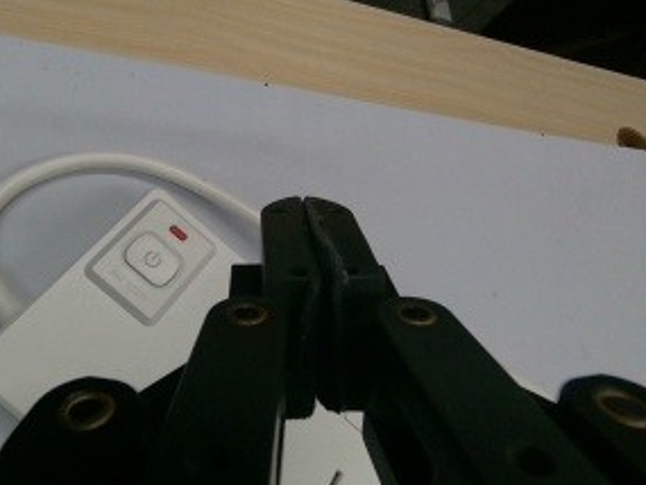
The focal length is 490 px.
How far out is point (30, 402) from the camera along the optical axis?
133 millimetres

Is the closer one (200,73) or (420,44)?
(200,73)

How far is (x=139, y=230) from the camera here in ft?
0.532

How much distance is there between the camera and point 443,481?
0.057 m

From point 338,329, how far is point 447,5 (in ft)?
4.981

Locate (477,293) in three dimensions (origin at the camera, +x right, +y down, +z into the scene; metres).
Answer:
(0.078, 0.026, 0.263)

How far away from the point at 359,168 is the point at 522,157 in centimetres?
12.6

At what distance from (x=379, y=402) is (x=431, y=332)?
15 millimetres

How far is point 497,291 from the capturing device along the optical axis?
0.271 m

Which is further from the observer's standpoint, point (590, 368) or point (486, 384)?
point (590, 368)

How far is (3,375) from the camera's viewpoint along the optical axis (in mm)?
131

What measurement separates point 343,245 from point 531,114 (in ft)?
1.080

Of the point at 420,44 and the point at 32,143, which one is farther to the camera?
the point at 420,44

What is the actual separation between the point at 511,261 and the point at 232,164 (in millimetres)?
164

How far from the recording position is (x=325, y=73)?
278mm

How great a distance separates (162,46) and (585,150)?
28.8 cm

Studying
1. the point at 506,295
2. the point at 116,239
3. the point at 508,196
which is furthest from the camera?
the point at 508,196

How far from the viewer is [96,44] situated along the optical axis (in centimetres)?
21.7

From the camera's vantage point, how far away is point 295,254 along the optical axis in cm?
8.7

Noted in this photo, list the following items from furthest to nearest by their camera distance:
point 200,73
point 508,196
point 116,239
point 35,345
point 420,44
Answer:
point 420,44 → point 508,196 → point 200,73 → point 116,239 → point 35,345

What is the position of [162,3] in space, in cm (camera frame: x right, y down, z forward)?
(-8.2, -12.2, 24.1)

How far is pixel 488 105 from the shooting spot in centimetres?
34.6

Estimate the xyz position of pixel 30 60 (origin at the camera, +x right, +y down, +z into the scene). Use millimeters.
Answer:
(-120, -75, 189)
